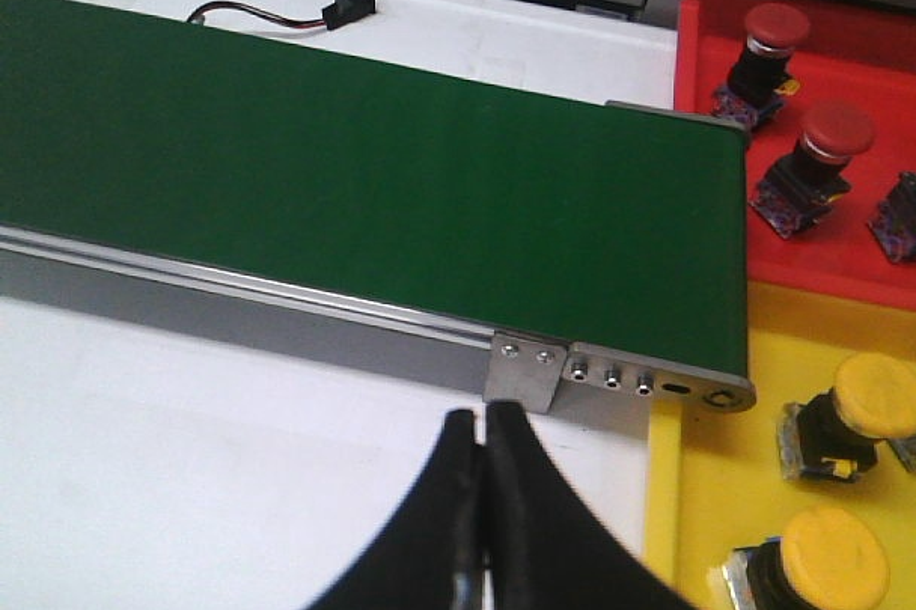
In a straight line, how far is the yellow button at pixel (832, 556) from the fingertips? 8.0 inches.
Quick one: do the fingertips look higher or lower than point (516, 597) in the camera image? Higher.
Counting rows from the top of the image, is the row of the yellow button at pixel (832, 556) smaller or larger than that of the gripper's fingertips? Larger.
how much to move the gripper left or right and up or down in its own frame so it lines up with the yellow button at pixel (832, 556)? Right 4.8 inches, then down 4.7 inches.
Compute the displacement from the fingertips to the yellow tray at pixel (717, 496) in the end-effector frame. Right 4.4 inches, then down 6.1 inches, then forward 7.4 inches.
